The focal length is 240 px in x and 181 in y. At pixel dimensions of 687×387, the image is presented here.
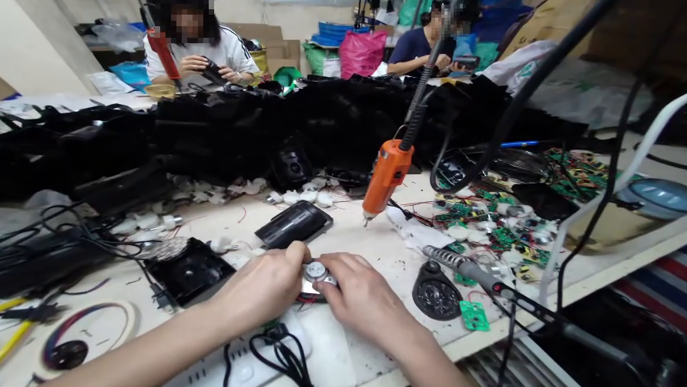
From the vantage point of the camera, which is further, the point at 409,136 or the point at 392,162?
the point at 392,162

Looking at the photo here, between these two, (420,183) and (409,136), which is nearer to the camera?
(409,136)

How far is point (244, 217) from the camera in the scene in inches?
18.40

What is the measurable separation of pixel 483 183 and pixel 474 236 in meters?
0.220

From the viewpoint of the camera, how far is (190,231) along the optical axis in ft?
1.401

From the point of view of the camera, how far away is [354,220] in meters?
0.474

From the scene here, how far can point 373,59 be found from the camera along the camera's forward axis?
2009 millimetres

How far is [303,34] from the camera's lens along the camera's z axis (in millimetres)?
2328

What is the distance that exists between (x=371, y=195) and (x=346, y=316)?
180 millimetres

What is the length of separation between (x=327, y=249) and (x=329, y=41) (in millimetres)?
2681

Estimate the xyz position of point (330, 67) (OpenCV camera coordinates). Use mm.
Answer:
(-130, -1696, 2302)

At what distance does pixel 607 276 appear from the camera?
43.9cm

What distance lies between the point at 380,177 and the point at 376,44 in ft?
7.858

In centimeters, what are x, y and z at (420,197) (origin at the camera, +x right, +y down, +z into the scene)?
(16.8, 0.9, 54.5)

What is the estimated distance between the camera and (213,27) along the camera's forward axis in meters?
0.845

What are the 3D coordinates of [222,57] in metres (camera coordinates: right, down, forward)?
(-0.546, -0.811, 0.995)

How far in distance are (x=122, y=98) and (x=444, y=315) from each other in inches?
49.32

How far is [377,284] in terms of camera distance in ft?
0.991

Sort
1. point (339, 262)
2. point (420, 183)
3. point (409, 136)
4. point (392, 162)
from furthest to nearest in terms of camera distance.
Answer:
point (420, 183) → point (339, 262) → point (392, 162) → point (409, 136)

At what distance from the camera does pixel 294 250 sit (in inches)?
11.95

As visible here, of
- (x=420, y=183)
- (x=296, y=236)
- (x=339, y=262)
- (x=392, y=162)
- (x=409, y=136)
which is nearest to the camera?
(x=409, y=136)

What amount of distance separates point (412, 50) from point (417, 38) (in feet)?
0.272

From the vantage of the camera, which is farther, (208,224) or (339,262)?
(208,224)
